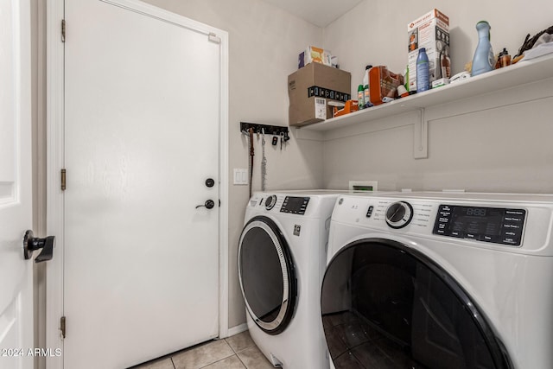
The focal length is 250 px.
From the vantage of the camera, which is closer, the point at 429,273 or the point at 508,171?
the point at 429,273

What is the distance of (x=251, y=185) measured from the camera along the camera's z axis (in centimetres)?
192

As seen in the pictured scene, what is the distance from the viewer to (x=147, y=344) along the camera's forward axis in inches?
60.9

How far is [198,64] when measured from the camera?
1.71m

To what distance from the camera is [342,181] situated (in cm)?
214

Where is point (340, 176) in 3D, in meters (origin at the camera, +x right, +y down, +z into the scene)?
(0.55, -0.07, 2.16)

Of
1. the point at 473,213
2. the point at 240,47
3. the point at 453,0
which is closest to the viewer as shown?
the point at 473,213

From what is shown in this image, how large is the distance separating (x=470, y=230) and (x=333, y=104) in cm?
147

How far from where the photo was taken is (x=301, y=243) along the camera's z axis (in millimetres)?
1193

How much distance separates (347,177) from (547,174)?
115 cm

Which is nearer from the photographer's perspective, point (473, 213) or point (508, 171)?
point (473, 213)

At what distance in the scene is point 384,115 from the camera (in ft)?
5.74

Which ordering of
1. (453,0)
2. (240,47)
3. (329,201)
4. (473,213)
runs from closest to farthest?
(473,213) → (329,201) → (453,0) → (240,47)

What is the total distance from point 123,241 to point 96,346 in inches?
22.8

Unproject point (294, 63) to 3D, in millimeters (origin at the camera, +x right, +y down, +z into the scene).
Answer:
(150, -1025, 2150)

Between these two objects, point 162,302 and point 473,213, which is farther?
point 162,302

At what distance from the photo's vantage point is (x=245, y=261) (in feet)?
5.23

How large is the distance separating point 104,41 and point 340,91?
62.5 inches

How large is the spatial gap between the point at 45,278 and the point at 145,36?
4.77ft

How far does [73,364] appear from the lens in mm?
1361

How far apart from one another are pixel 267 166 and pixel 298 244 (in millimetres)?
919

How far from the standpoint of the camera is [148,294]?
1.56 metres

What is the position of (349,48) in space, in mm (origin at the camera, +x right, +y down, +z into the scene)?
(602, -1118, 2092)
